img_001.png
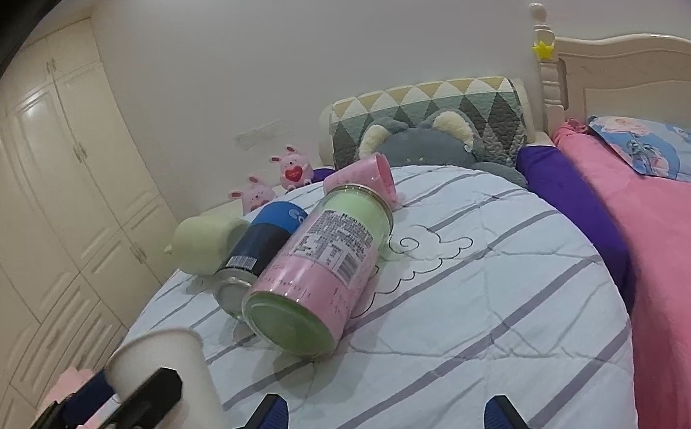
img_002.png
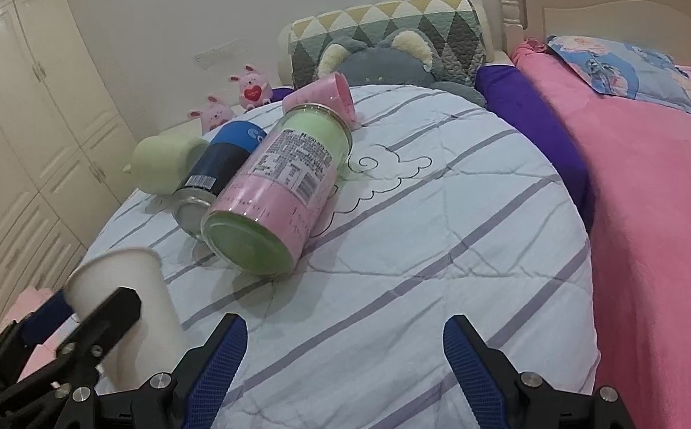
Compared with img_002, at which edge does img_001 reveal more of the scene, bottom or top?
top
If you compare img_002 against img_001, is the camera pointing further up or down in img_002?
down
